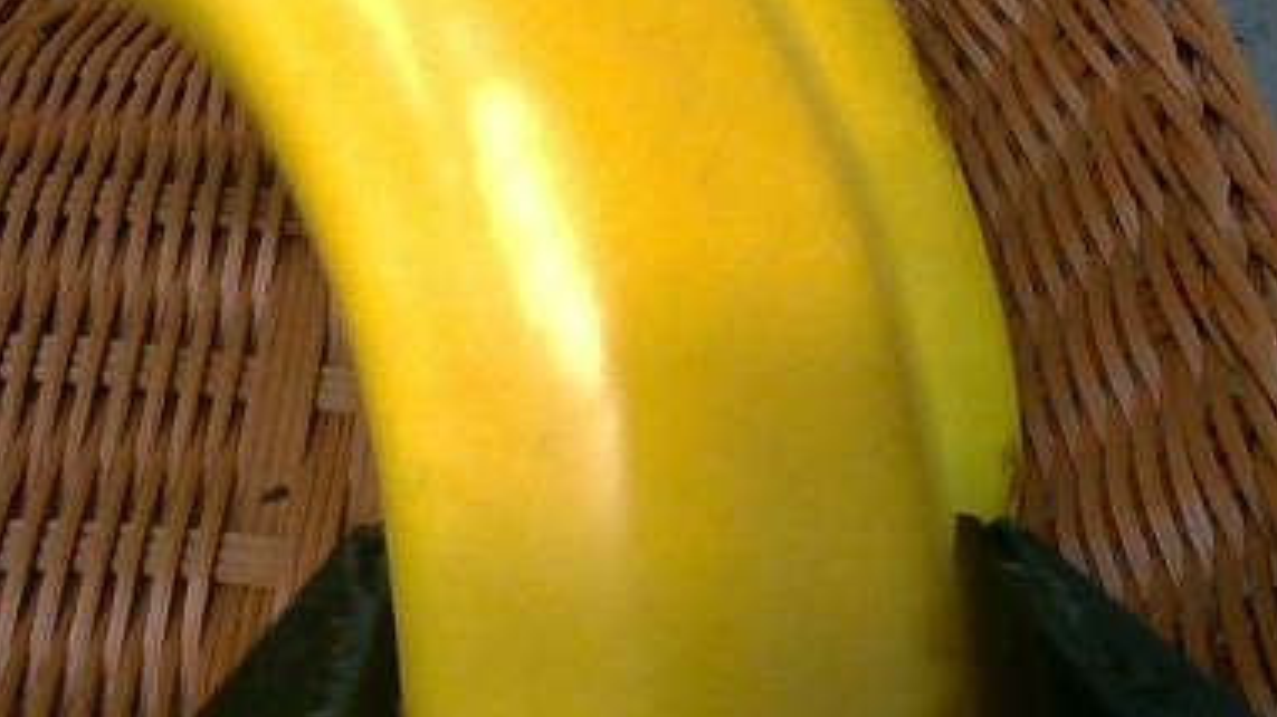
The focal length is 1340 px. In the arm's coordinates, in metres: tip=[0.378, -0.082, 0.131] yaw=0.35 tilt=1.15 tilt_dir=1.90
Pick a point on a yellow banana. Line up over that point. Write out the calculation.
Yellow banana: at (588, 303)
Going straight down, the gripper lands at: (628, 553)
Error right in the picture ≈ -0.006 m
Error up in the picture ≈ 0.005 m
Picture right, in the arm's axes = (cos(yaw), sin(yaw)) = (cos(0.35), sin(0.35)) = (0.939, 0.343)
Picture up, in the arm's axes = (-sin(yaw), cos(yaw)) = (-0.343, 0.939)
Move = error right × picture right + error up × picture up = -0.006 × (0.939, 0.343) + 0.005 × (-0.343, 0.939) = (-0.007, 0.003) m
Target = tip + move = (0.378, -0.082) + (-0.007, 0.003) = (0.371, -0.079) m
Length of the move = √((-0.007)² + 0.003²) = 0.008 m
Already lined up (within 0.02 m)? 0.008 < 0.02, so yes
